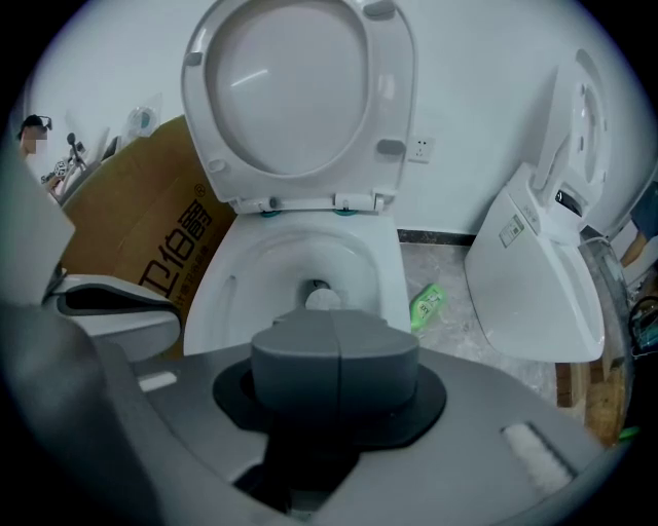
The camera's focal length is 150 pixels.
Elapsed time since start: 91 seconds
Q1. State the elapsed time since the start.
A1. 91 seconds

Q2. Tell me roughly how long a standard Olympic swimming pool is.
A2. A standard Olympic swimming pool is 50 metres long.

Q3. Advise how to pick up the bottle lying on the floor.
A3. Grip it gently around its middle.

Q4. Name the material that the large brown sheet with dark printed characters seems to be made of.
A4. Cardboard

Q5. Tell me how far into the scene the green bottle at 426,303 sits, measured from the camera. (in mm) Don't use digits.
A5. Five hundred twenty-two millimetres

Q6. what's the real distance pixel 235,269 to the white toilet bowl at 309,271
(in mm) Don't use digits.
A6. One hundred eighty-three millimetres

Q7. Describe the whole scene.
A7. A white toilet with its lid and seat raised stands against a pale wall, with a second white toilet to its right. A large piece of brown cardboard with dark printed characters leans on the left, and a green bottle lies on the grey floor. Part of a grey device fills the foreground, and people are partly visible at the edges.

